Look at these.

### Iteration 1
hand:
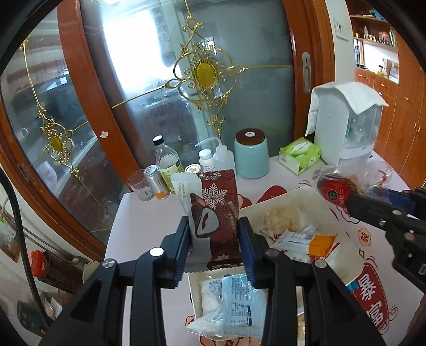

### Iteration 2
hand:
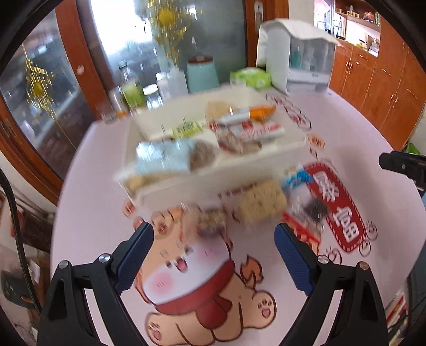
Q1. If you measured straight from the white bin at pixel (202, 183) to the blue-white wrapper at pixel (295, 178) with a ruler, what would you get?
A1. The white bin at pixel (202, 183) and the blue-white wrapper at pixel (295, 178) sit about 6.8 in from each other.

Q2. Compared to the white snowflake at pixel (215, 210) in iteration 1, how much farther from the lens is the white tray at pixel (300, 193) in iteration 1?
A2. The white tray at pixel (300, 193) in iteration 1 sits deeper in the scene than the white snowflake at pixel (215, 210) in iteration 1, by 9.1 in.

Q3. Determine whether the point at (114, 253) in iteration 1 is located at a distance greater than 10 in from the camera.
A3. Yes

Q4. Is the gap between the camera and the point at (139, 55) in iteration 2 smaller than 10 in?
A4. No

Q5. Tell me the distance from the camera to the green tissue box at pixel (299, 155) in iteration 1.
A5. From where the picture was taken, the green tissue box at pixel (299, 155) in iteration 1 is about 18.2 in away.

